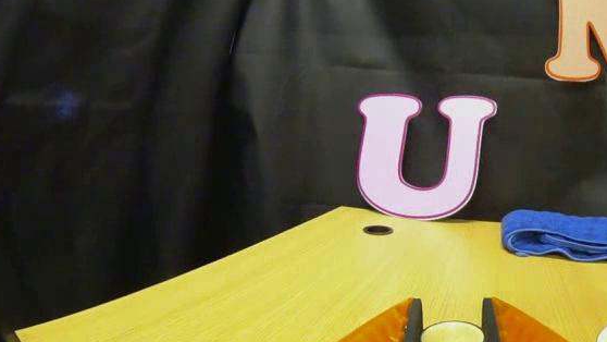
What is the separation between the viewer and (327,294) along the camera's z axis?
1.208ft

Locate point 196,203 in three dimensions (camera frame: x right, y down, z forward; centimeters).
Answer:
(-24.1, 7.8, 74.4)

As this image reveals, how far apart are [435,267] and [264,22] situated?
71.3 centimetres

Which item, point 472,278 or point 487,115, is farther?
point 487,115

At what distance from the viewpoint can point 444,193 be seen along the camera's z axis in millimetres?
689

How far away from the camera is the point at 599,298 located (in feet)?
0.859

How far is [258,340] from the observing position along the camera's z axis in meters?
0.273

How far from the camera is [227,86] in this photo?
31.16 inches

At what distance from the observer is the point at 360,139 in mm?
811

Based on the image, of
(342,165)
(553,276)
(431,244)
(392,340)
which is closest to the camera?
(392,340)

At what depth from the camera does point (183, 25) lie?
0.668 meters

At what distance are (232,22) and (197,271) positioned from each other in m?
0.614

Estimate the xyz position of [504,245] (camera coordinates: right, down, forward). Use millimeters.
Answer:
(310, 144, 479)

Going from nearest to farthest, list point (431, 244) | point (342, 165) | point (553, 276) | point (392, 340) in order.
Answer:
point (392, 340)
point (553, 276)
point (431, 244)
point (342, 165)

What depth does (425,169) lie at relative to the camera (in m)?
0.738

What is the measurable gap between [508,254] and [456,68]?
1.535 ft

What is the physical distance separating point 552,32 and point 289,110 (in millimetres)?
633

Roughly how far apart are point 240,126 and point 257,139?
54mm

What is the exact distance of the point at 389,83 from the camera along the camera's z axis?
30.37 inches

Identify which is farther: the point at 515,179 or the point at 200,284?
the point at 515,179

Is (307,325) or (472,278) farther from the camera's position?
(472,278)

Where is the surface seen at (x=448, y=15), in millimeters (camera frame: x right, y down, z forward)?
(302, -405, 671)

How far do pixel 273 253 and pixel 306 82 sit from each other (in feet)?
1.670
